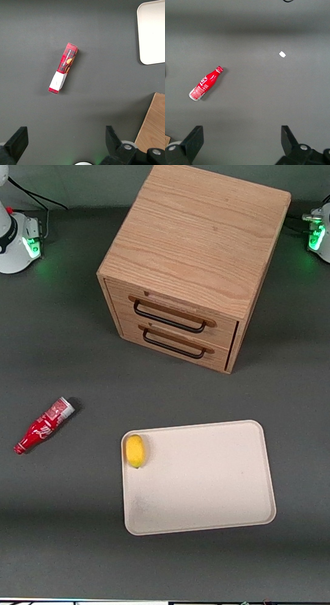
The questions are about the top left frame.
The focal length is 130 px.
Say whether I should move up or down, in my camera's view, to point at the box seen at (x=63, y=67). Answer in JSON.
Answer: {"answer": "up"}
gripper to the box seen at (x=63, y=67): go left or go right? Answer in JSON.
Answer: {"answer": "left"}
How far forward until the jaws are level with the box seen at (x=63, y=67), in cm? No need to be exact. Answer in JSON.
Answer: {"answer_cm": 38}
